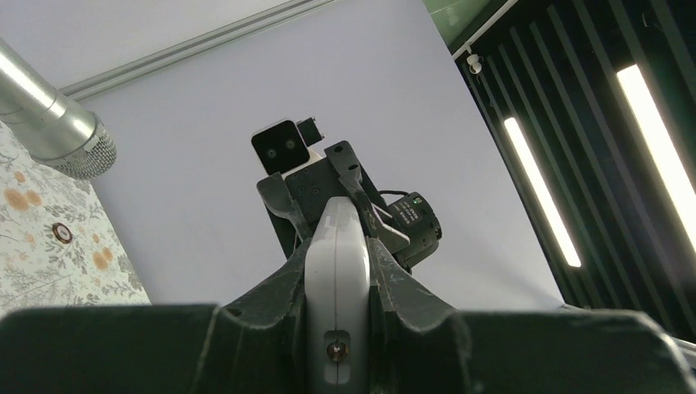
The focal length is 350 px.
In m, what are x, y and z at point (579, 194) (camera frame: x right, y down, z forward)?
(1.543, -0.045, 2.354)

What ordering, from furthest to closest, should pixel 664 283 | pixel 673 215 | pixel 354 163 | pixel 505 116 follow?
pixel 505 116, pixel 664 283, pixel 673 215, pixel 354 163

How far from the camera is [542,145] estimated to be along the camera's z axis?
7.945 ft

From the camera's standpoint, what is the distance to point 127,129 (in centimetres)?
82.8

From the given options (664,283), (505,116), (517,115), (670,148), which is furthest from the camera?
(505,116)

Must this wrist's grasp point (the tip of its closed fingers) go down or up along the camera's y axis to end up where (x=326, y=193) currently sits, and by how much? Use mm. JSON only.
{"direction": "up", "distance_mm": 24}

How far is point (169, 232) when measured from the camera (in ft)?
2.73

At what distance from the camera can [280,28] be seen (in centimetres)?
88.8

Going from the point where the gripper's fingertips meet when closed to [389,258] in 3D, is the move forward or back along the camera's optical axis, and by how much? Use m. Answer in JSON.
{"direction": "back", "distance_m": 0.038}

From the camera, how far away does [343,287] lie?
0.09 meters

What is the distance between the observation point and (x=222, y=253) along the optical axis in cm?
84.7

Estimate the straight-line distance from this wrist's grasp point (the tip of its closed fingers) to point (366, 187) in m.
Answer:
0.13

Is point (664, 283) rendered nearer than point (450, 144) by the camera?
No

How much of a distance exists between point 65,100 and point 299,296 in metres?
0.25

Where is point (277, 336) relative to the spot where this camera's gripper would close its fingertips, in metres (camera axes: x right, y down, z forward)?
(-0.007, -0.002, -0.106)

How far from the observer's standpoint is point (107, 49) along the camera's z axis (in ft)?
2.46

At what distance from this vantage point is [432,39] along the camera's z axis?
942 mm

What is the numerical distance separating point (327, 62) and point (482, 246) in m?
0.63

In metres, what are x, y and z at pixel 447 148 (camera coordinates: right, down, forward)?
(0.259, -0.139, 0.934)

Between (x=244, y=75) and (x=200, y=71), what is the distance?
0.341 feet

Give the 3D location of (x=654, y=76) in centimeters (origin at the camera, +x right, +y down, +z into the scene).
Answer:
(134.4, -54.6, 153.9)

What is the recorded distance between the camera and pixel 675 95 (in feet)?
5.04

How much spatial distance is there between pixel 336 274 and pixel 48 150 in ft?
0.82

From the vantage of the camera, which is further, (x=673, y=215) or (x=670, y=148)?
(x=673, y=215)

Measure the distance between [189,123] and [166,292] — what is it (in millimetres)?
405

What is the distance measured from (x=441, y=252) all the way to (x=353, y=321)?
0.88 metres

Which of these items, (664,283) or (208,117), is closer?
(208,117)
